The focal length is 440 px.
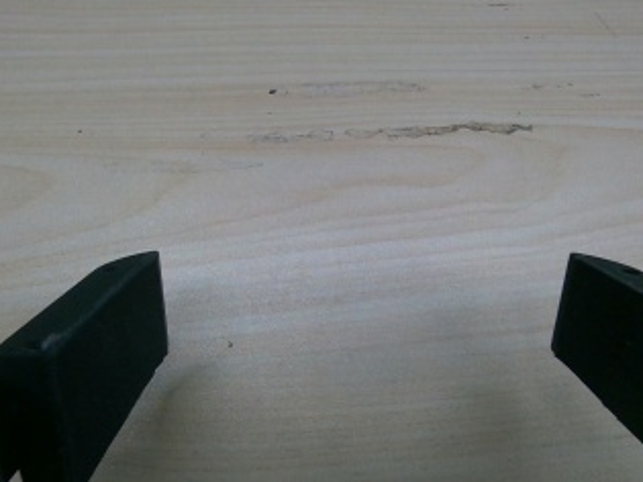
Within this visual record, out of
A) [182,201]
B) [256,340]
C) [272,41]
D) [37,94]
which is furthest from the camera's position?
[272,41]

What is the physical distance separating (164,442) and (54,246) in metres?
0.066

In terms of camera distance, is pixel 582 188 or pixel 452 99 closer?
pixel 582 188

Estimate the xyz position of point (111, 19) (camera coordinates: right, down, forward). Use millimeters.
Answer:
(-91, -96, 190)

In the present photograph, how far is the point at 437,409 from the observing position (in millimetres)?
105

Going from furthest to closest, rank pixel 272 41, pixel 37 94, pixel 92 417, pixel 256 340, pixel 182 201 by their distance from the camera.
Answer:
pixel 272 41 > pixel 37 94 > pixel 182 201 > pixel 256 340 > pixel 92 417

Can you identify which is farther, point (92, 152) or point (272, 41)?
point (272, 41)

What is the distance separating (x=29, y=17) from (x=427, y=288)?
0.201 m

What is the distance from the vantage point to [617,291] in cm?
7.4

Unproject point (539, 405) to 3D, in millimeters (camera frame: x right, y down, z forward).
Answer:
(53, 40, 106)

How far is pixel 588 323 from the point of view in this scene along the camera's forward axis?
0.262ft

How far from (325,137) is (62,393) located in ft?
0.379

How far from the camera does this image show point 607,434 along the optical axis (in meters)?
0.103

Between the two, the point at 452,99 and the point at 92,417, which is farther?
the point at 452,99

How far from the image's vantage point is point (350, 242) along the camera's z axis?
130 millimetres

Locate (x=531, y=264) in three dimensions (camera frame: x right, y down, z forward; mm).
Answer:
(61, 7, 129)

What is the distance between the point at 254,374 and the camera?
4.26 inches

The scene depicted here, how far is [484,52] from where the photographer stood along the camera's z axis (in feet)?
0.610

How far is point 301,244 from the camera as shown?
0.425 ft

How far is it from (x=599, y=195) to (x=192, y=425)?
0.140 m

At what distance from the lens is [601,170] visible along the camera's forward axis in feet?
0.492

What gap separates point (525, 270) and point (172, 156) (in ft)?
0.380

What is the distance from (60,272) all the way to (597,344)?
5.07 inches
